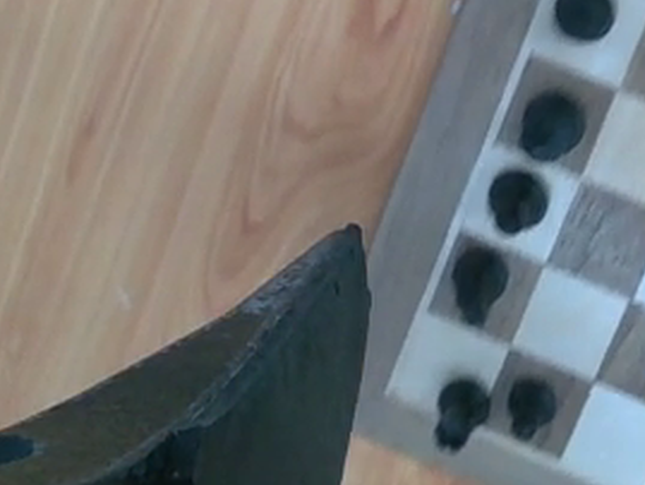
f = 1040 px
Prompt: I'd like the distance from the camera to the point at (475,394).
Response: 344 millimetres

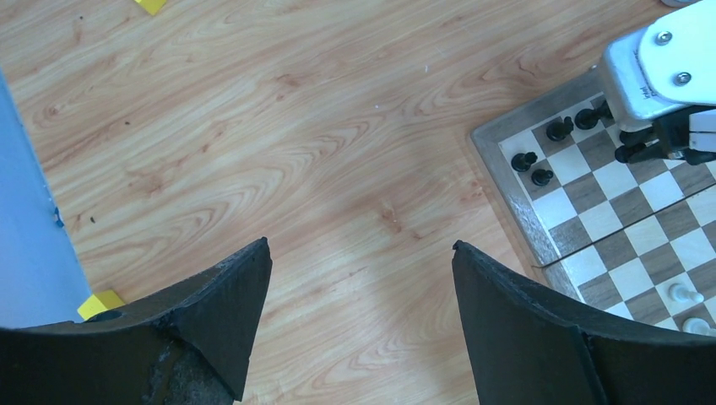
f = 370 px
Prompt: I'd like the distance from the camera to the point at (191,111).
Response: 390 millimetres

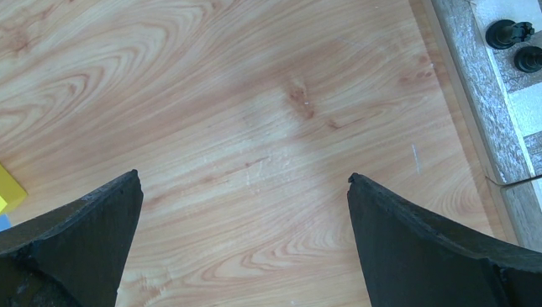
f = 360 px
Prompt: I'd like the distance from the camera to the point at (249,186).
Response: 306 millimetres

